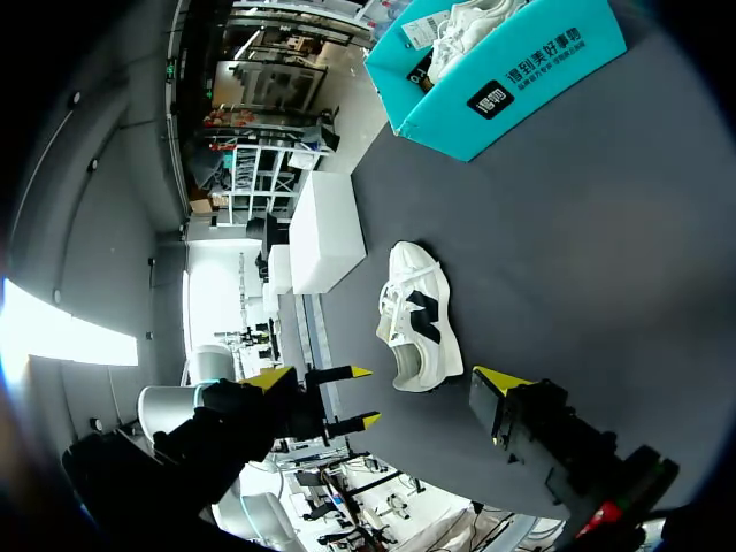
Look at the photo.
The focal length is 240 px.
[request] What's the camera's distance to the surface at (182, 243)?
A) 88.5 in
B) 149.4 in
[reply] B
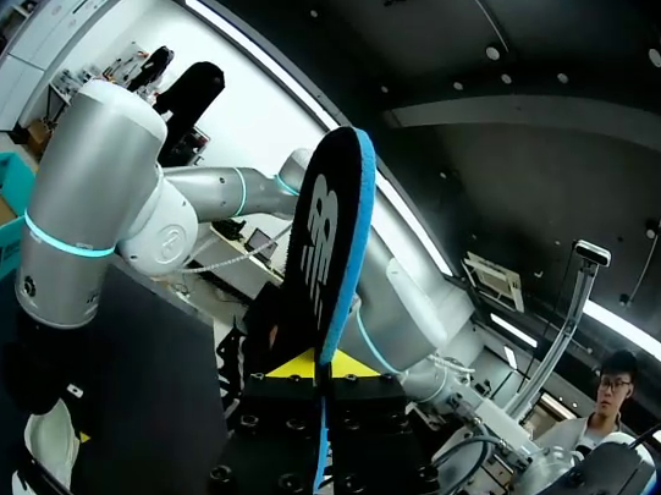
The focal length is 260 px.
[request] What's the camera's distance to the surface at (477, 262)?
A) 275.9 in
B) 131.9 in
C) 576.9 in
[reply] B
